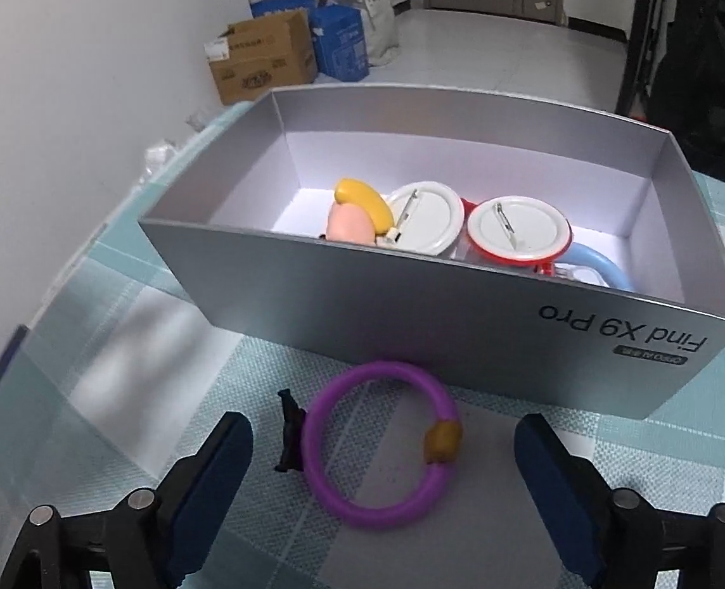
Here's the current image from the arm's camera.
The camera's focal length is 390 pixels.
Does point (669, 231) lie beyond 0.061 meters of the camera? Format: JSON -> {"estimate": true}
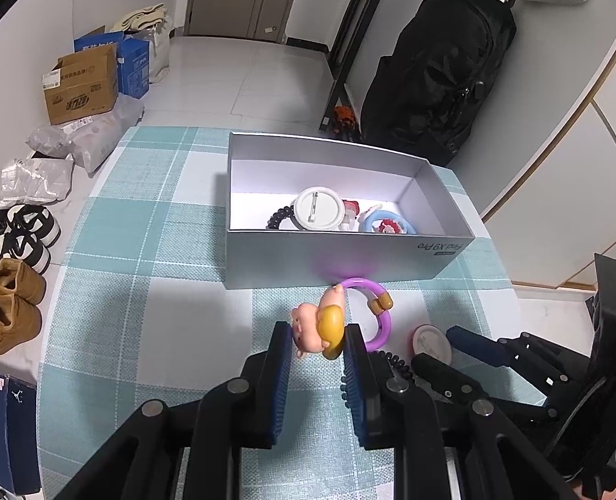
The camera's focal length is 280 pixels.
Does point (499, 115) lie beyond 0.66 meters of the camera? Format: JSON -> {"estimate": false}
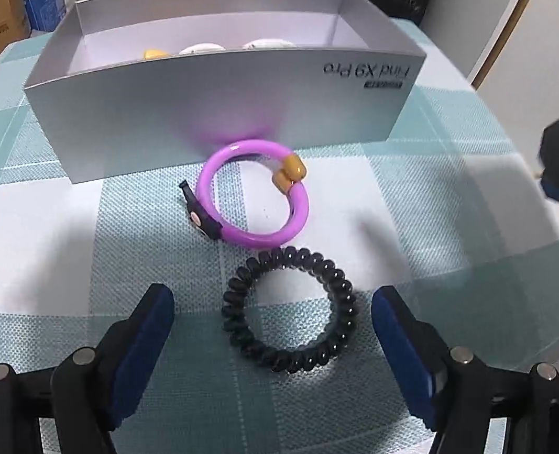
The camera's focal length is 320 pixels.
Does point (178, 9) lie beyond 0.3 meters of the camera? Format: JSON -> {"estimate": false}
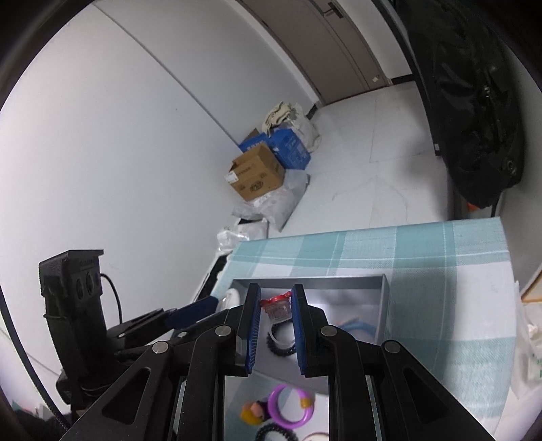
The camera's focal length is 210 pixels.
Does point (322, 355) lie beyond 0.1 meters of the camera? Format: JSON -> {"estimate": false}
